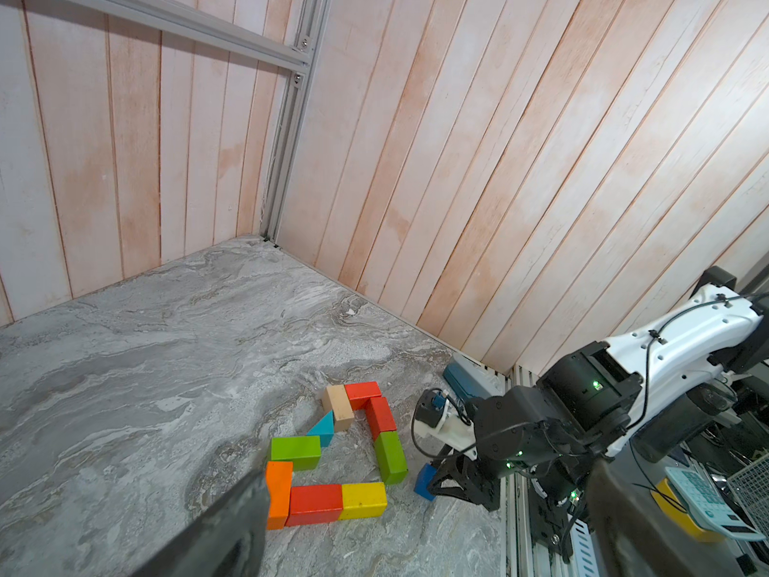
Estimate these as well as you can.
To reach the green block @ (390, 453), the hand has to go left.
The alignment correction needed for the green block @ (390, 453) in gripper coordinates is 0.05 m left and 0.32 m down.
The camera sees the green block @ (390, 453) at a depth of 0.47 m.
